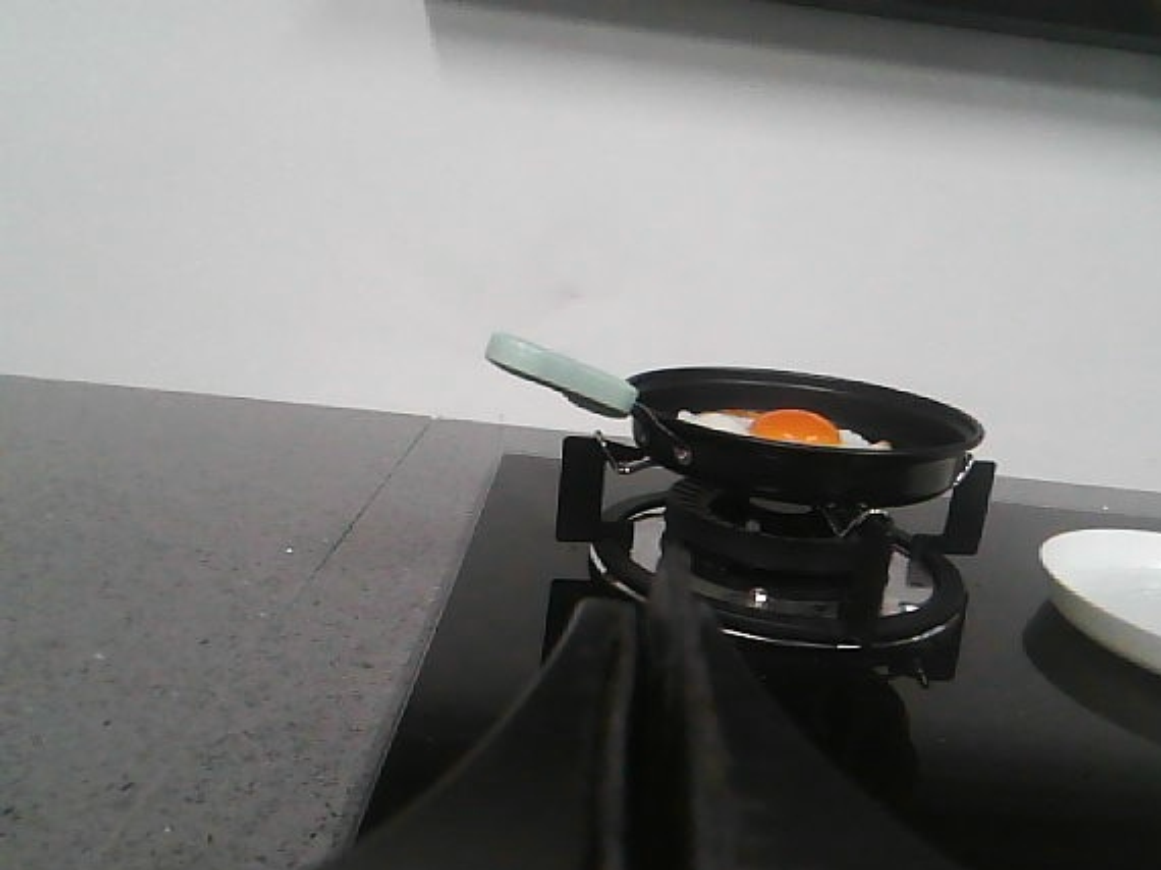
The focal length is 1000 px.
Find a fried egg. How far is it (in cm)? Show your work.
Position in the image: (799, 426)
Edges: (679, 413), (857, 432)
Size in the image = sqrt((857 - 679)^2 + (432 - 413)^2) = 179 px
Real size ≈ 8.7 cm
Depth = focal length * real size / size in the image = 1000 * 8.7 / 179 = 48.6 cm
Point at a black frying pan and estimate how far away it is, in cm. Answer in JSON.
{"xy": [789, 477], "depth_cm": 38.9}
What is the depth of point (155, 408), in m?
0.681
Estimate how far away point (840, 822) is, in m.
0.072
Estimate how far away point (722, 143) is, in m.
0.696
